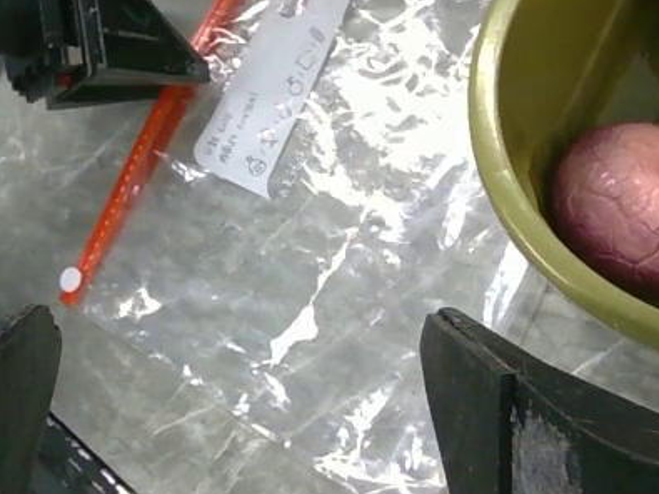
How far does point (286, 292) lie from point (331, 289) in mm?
26

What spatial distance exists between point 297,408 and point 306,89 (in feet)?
0.601

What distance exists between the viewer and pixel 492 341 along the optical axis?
0.390 ft

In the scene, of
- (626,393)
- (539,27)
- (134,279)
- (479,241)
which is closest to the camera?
(539,27)

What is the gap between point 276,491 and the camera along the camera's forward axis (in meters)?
0.374

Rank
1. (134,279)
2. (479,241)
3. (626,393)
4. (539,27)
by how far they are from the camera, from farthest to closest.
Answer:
1. (134,279)
2. (479,241)
3. (626,393)
4. (539,27)

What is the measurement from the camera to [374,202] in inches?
15.55

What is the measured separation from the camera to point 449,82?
39.8 cm

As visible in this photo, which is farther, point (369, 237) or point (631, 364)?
point (369, 237)

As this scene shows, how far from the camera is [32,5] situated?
346mm

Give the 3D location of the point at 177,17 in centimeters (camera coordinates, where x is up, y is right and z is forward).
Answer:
(15.3, -10.2, 47.2)

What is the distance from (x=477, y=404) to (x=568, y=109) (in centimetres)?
22.5

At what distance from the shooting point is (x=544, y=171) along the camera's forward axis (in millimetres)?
297

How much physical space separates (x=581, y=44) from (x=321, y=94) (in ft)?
0.554

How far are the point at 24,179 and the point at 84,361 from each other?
0.141m

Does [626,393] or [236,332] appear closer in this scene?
[626,393]

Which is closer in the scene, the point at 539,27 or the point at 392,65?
the point at 539,27

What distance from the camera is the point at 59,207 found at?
0.466 meters

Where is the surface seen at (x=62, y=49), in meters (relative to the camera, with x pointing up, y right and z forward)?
(0.098, -0.133, 0.347)

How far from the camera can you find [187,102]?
45.3cm

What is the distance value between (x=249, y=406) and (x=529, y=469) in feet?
1.025

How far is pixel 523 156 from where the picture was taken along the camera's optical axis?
0.248m

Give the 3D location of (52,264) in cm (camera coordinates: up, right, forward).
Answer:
(-1.1, -18.1, 45.7)
